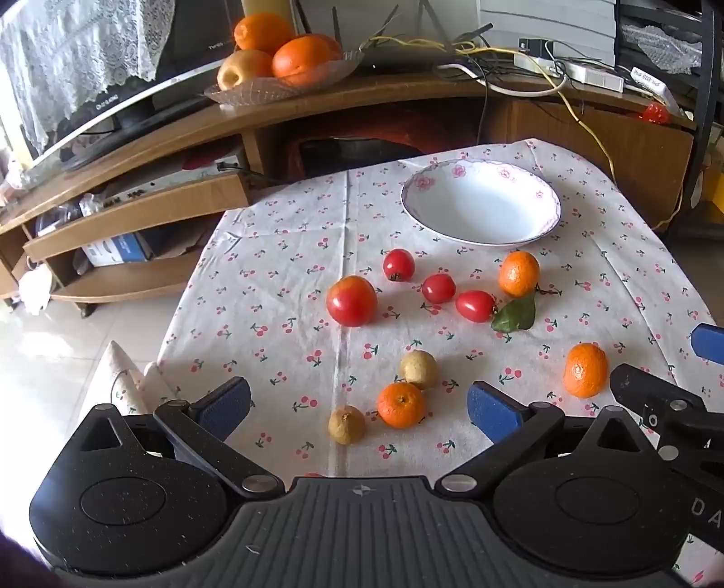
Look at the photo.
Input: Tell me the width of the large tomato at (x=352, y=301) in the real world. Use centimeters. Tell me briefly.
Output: The large tomato at (x=352, y=301) is approximately 4.2 centimeters in width.
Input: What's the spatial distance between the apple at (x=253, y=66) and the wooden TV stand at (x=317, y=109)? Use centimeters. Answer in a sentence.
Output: The distance from the apple at (x=253, y=66) to the wooden TV stand at (x=317, y=109) is 11.3 centimeters.
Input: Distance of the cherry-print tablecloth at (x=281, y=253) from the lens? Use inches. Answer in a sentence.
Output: The camera is separated from the cherry-print tablecloth at (x=281, y=253) by 14.9 inches.
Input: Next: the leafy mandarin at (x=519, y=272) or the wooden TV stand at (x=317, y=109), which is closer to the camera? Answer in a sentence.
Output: Comparing the leafy mandarin at (x=519, y=272) and the wooden TV stand at (x=317, y=109), the smaller distance from the camera belongs to the leafy mandarin.
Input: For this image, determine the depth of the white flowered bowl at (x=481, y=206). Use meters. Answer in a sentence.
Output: The camera sees the white flowered bowl at (x=481, y=206) at a depth of 0.378 meters.
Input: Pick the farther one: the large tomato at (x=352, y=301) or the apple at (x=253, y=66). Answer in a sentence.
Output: Out of the large tomato at (x=352, y=301) and the apple at (x=253, y=66), the one further from the camera is the apple.
